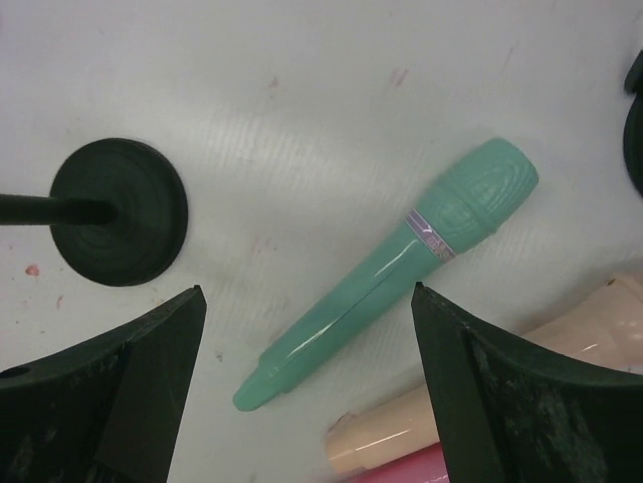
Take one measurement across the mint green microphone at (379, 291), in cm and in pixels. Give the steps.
Physical size ~ 21.6 cm
Opposite edges: (271, 400), (519, 151)
Size in pixels = sqrt((519 - 271)**2 + (400 - 151)**2) = 351 px
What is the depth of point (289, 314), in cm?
27.6
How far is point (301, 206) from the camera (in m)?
0.270
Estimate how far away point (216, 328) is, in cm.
28.7
